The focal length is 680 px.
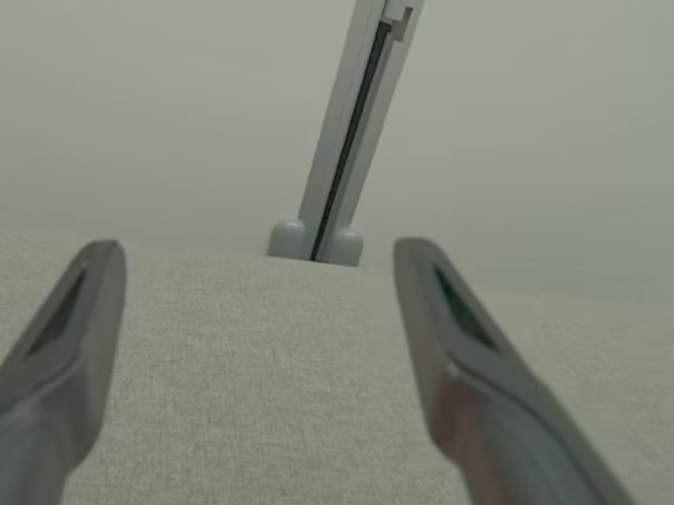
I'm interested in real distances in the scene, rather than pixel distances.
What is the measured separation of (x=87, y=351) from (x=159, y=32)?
24.86 inches

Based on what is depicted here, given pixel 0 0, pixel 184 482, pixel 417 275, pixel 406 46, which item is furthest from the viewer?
pixel 406 46

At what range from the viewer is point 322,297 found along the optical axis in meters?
0.43

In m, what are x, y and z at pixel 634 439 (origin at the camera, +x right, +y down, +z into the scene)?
(0.154, 0.097, 0.373)

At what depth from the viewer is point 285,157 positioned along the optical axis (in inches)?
29.61

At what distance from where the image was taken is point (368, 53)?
0.71m

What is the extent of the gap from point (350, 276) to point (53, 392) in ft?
1.31

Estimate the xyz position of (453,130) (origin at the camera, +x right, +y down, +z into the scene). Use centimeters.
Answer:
(13.1, -13.9, 77.4)

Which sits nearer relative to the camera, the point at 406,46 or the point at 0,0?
the point at 0,0

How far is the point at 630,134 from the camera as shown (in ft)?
2.69

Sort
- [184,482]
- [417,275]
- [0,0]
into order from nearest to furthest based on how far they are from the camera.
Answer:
[417,275]
[184,482]
[0,0]

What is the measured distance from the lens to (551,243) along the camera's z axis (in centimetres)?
88.3

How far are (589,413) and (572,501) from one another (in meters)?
0.34

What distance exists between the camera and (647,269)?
935 millimetres

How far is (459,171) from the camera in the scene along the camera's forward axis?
0.80 m

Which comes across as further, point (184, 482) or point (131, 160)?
point (131, 160)

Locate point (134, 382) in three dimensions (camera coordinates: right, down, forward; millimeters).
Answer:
(-93, 60, 308)

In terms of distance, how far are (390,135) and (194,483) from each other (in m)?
0.56

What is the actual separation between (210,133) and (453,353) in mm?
666

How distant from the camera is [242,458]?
285 mm

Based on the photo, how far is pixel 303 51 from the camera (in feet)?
2.27

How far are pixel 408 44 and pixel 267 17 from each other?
153 millimetres
